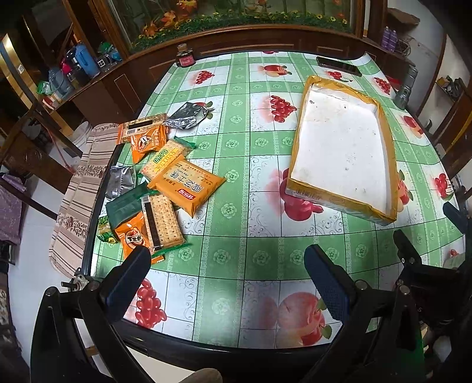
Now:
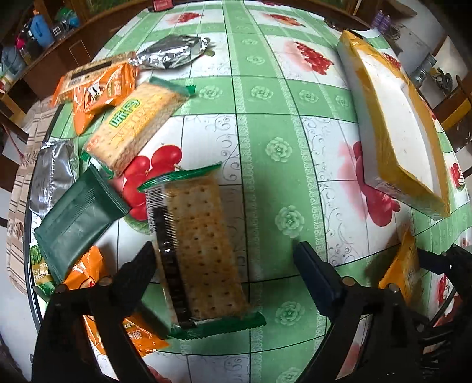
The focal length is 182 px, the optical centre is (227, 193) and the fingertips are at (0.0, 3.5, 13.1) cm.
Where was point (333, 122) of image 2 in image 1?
[273, 157]
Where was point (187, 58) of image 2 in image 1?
[194, 123]
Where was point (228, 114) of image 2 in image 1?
[210, 158]
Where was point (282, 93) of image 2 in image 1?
[244, 142]
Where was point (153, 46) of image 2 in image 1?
[176, 113]
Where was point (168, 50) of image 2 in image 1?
[183, 117]
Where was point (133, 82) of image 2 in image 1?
[165, 137]
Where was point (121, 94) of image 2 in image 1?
[159, 145]
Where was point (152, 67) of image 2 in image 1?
[176, 127]
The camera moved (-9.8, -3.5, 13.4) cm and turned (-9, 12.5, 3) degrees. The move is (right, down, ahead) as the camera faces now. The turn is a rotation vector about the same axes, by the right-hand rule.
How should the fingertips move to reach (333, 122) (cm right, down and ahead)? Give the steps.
Same point in image 1: (273, 157)
Lens distortion: too large to triangulate
Estimated depth ≈ 15.0 cm
Right of the camera ≈ 10.7 cm
Down from the camera ≈ -7.2 cm
Offset = (right, down, depth) - fingertips = (10.7, -7.2, 15.0) - (0.0, 3.5, 13.1) = (10.7, -10.7, 1.9) cm
Between the fingers? no
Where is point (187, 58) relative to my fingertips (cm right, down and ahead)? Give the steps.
Same point in image 1: (194, 123)
Lens distortion: too large to triangulate
Estimated depth ≈ 15.8 cm
Right of the camera ≈ -4.4 cm
Down from the camera ≈ -15.0 cm
Offset = (right, down, depth) - fingertips = (-4.4, -15.0, 15.8) - (0.0, 3.5, 13.1) = (-4.4, -18.5, 2.7) cm
Between the fingers? no
